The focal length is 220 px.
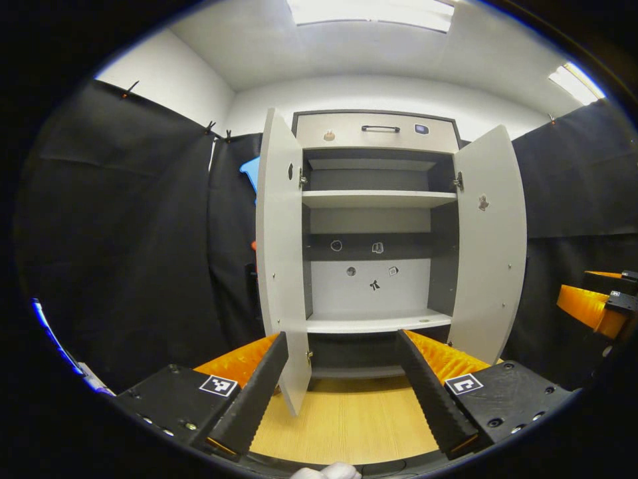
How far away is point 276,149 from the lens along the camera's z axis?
364mm

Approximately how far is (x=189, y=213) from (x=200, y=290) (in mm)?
423

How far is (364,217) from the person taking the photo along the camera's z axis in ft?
2.59

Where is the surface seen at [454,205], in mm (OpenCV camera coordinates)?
(397, -116, 530)

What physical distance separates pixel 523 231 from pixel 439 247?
0.42m

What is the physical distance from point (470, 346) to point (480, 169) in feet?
1.67

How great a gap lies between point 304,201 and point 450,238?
47.6cm

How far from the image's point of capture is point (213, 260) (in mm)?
1005

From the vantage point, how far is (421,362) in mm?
94

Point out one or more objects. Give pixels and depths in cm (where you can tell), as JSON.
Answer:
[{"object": "light wood-grain floor", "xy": [348, 426]}, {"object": "dark bar handle", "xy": [379, 128], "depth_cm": 50.1}]

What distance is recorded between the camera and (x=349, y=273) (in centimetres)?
80.1

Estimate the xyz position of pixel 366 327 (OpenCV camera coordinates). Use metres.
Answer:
(0.133, 0.294, 0.562)

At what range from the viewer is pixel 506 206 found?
0.950ft

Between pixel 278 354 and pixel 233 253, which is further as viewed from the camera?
pixel 233 253

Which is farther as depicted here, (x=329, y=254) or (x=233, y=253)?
(x=233, y=253)

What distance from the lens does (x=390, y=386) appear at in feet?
1.95

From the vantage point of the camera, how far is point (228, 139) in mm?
1031

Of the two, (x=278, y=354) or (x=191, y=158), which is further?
(x=191, y=158)
